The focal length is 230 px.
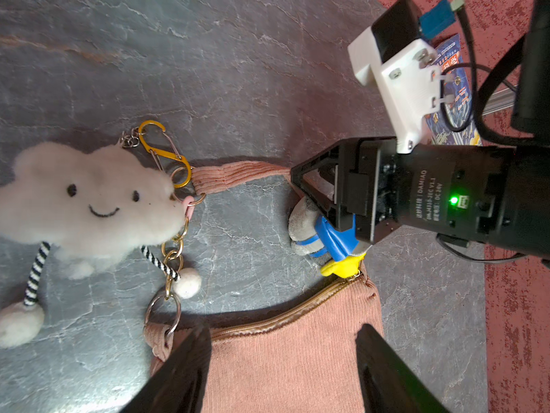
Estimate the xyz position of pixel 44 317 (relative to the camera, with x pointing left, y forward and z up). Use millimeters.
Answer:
(148, 155, -67)

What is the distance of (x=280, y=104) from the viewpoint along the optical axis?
258 millimetres

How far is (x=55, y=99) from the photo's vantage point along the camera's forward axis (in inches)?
6.42

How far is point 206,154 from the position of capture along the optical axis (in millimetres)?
214

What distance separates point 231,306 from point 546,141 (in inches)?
9.09

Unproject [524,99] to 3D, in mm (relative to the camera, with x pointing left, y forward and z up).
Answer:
(-113, 101, 45)

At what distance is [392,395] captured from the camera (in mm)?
65

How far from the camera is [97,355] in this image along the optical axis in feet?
0.547

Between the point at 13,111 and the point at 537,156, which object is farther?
the point at 13,111

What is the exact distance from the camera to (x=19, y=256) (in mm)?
150

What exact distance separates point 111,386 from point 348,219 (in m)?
0.207

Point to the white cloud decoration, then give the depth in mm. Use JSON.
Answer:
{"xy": [86, 203], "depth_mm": 144}

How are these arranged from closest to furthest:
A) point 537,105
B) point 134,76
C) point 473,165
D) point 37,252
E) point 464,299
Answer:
point 537,105, point 473,165, point 37,252, point 134,76, point 464,299

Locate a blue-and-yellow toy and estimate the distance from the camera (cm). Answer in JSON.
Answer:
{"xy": [333, 242], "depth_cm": 20.2}

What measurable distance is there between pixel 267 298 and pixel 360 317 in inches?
4.64

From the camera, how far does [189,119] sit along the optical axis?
20.7 centimetres

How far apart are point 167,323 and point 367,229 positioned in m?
0.170

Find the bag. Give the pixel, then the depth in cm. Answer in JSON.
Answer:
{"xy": [287, 358], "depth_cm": 22.5}

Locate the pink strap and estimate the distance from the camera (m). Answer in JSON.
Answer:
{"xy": [237, 171], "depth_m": 0.225}

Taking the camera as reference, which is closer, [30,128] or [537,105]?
[537,105]

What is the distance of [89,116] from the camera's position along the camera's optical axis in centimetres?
17.2
